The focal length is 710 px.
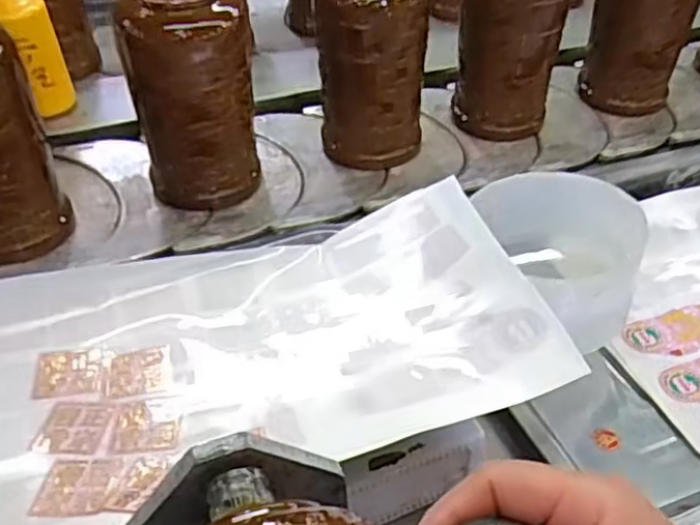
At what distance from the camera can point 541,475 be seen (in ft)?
0.707

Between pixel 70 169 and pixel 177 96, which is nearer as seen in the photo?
pixel 177 96

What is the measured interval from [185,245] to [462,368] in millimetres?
253

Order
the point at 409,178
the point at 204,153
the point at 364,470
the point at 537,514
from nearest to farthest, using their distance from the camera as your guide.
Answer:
1. the point at 537,514
2. the point at 364,470
3. the point at 204,153
4. the point at 409,178

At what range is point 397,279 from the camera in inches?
17.87

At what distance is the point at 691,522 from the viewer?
0.356 meters

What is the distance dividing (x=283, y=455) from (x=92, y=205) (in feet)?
1.229

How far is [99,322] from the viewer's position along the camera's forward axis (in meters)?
0.451

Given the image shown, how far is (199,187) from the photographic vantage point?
1.902ft

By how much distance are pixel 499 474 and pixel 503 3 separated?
0.470 metres

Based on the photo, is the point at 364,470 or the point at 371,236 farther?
the point at 371,236

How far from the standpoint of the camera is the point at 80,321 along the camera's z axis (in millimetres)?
449

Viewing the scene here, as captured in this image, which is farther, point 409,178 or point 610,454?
point 409,178

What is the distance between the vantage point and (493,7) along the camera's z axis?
1.965 feet

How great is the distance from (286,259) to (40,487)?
209 mm

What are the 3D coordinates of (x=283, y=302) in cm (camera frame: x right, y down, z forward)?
(-4.2, 2.7, 46.2)

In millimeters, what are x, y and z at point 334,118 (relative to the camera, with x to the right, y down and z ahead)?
(-12, -122, 629)

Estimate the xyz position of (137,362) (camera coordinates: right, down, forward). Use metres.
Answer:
(-0.127, 0.061, 0.429)

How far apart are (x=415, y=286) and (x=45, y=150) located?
29.0 centimetres

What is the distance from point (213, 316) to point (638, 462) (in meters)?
0.282

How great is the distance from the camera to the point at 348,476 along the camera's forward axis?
0.358m

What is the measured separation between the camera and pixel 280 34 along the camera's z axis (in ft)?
2.754

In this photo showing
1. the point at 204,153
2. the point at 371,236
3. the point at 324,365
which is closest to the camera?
the point at 324,365
